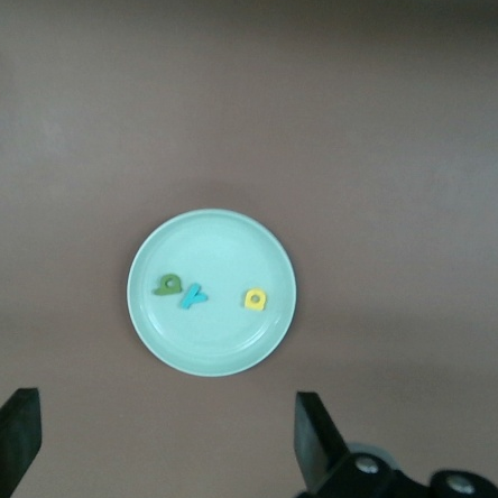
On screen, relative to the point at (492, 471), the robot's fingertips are higher.
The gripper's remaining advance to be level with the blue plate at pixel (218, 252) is 37 centimetres.
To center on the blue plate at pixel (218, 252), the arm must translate right.
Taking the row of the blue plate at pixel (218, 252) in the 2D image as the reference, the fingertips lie below it.
